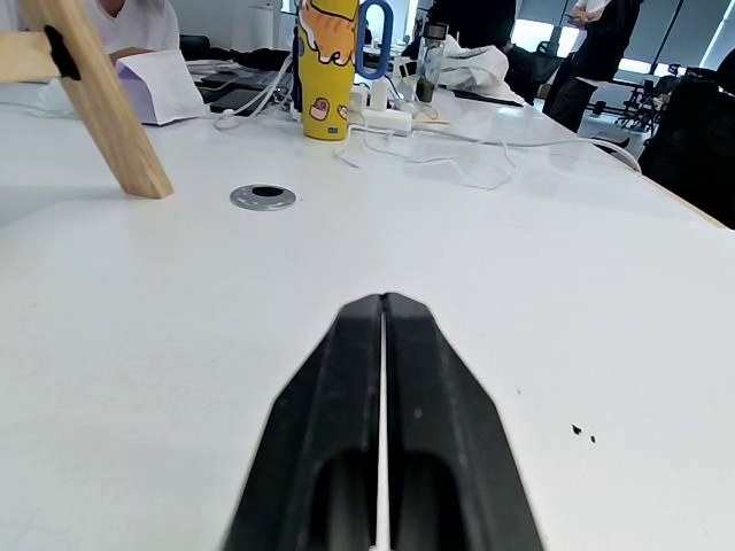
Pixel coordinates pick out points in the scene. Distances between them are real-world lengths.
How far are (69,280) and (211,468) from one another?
0.518 feet

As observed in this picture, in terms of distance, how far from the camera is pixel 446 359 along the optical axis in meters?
0.069

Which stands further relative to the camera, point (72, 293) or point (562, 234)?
point (562, 234)

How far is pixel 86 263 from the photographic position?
0.219 meters

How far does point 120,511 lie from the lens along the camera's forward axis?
0.112 m

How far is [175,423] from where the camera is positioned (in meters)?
0.140

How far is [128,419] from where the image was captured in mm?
139

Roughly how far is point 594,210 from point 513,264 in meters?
0.214

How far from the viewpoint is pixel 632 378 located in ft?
0.637

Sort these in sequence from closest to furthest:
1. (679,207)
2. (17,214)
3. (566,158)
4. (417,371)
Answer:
(417,371) < (17,214) < (679,207) < (566,158)

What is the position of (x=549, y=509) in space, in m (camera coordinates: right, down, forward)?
(0.066, 0.082, 0.132)

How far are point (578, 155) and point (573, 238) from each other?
442 millimetres

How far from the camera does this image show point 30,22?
0.217 meters

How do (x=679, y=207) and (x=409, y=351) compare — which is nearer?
(x=409, y=351)

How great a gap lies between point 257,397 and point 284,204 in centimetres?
21.6

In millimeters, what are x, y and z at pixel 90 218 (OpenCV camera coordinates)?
(-215, -55, 265)

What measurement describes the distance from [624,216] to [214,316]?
0.457 m

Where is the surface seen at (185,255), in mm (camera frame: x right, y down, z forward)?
(-129, -25, 240)

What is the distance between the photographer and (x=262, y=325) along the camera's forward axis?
0.192 metres

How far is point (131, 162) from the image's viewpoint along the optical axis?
0.932 feet

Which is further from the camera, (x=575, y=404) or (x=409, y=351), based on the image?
(x=575, y=404)

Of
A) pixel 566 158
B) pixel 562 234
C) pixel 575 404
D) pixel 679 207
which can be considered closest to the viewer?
pixel 575 404

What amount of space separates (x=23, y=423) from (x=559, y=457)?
215 mm
